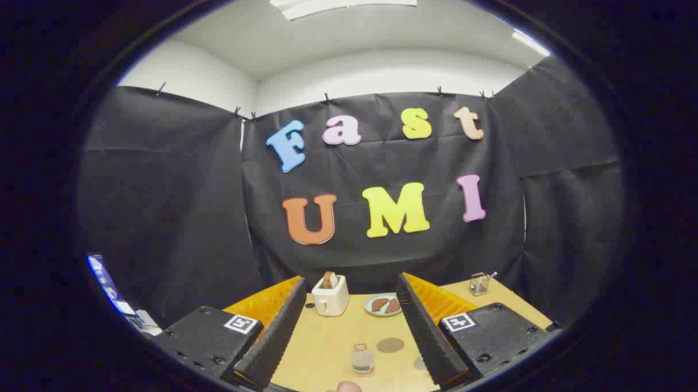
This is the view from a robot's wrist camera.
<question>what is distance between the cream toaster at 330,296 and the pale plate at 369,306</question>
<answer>Approx. 7.2 in.</answer>
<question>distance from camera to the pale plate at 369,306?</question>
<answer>Approx. 26.6 in.</answer>
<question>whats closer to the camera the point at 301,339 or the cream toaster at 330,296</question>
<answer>The point at 301,339.</answer>
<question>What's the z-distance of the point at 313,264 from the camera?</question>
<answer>Approx. 38.0 in.</answer>
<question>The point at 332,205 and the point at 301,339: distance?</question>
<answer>Approx. 30.3 in.</answer>
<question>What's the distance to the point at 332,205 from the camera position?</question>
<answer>Approx. 39.6 in.</answer>
